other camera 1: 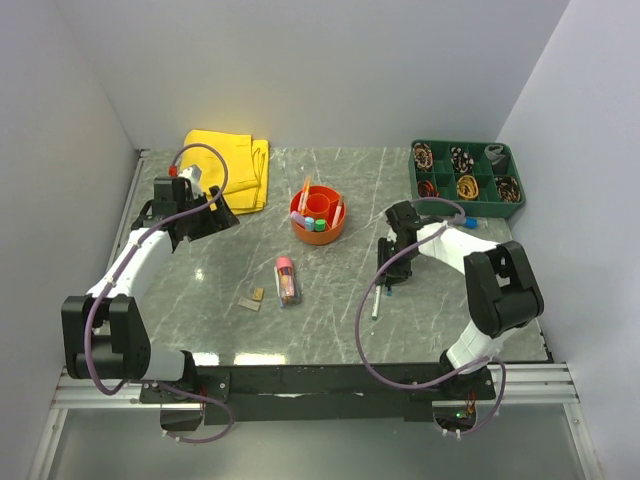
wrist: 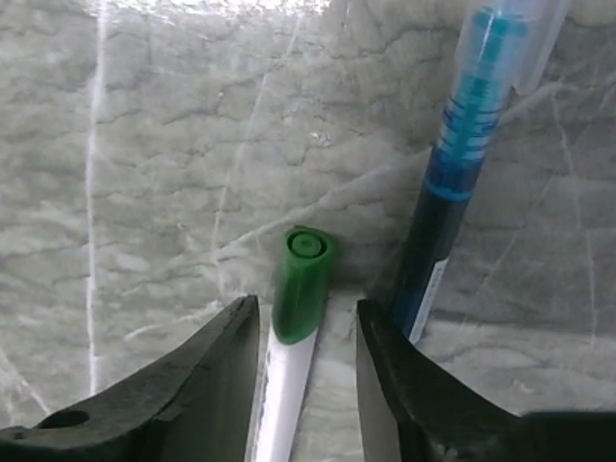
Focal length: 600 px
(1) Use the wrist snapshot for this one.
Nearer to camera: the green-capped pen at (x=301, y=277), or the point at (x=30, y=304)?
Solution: The green-capped pen at (x=301, y=277).
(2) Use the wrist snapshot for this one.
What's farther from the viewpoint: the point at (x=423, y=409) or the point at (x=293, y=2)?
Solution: The point at (x=293, y=2) is further.
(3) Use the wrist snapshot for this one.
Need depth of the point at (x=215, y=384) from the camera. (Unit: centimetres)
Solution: Approximately 9.7 centimetres.
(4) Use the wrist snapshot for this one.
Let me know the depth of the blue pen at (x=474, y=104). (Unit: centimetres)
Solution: The camera is 9.9 centimetres from the blue pen at (x=474, y=104).
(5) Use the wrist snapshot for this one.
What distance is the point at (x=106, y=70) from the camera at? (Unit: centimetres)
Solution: 12.7 centimetres or so.
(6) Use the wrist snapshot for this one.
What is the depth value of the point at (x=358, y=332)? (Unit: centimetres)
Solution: It's roughly 14.8 centimetres from the lens.
